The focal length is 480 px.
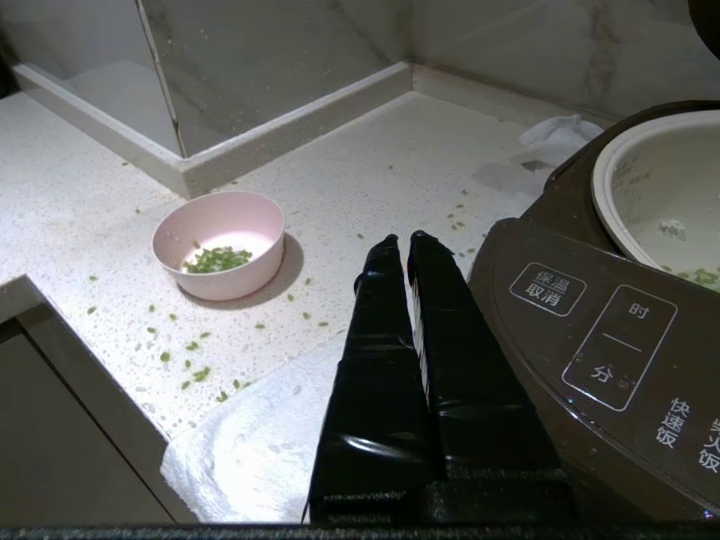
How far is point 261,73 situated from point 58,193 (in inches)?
10.78

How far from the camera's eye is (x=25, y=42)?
27.25 inches

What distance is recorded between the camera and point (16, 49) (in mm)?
734

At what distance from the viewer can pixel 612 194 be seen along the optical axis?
275 millimetres

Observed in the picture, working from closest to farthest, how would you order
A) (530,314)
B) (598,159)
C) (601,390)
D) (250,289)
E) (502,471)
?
(502,471) → (601,390) → (530,314) → (598,159) → (250,289)

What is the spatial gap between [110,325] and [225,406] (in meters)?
0.144

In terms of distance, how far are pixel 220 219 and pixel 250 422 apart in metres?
0.222

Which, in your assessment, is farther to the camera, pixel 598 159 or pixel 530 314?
pixel 598 159

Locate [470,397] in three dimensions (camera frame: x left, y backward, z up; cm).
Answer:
(-1.8, -7.9, -2.1)

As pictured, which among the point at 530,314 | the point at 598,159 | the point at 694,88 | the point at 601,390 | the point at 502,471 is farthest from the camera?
the point at 694,88

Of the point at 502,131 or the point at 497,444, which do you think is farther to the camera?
the point at 502,131

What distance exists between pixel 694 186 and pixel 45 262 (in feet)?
1.866

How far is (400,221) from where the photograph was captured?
509mm

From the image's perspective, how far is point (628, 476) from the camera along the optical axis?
12.2cm

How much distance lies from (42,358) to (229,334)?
0.276 metres

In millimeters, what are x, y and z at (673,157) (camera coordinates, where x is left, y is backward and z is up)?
(-212, -318, 76)

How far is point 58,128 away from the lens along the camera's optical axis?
68.2cm

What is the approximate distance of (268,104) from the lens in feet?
1.912

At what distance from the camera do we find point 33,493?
606 millimetres

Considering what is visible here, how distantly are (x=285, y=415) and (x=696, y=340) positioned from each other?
0.264 metres

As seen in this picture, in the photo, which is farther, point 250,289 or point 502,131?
point 502,131

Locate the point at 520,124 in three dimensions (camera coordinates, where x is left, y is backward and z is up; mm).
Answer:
(-220, -656, 201)

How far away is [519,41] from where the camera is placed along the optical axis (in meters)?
0.623
